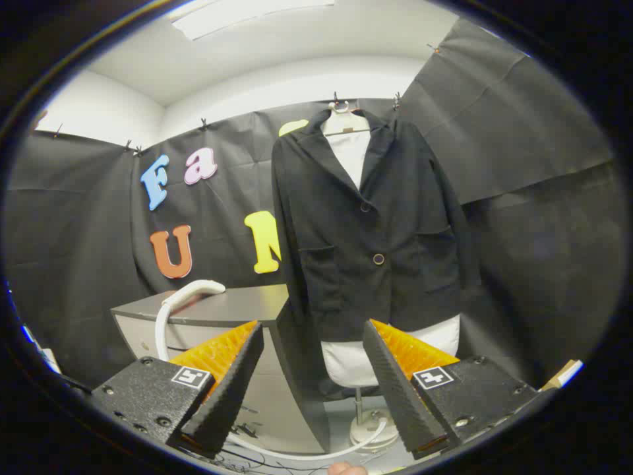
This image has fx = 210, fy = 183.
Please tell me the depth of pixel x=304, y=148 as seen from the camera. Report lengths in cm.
51.0 cm.
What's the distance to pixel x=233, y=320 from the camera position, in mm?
361 mm.
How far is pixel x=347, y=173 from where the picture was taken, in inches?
18.1 in.
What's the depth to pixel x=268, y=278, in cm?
98.8 cm.
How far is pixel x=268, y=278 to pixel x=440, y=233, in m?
0.798 m.
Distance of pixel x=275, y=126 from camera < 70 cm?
No.
